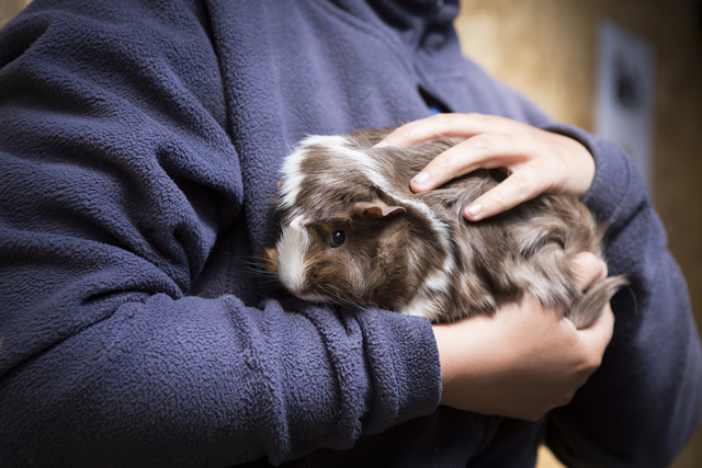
Prompt: What would the white paper on wall at <625, 95> measure tip to tip?
Response: 28.5 cm

Prompt: Set the gripper width for the guinea pig at <422, 237>: how wide is it?
Response: 11.0 cm

Prompt: How long is the guinea pig at <422, 237> from one end to the other?
Response: 22.2 cm

Prompt: Hey, which is nearer the camera, the white paper on wall at <625, 95> or the guinea pig at <422, 237>?
Response: the guinea pig

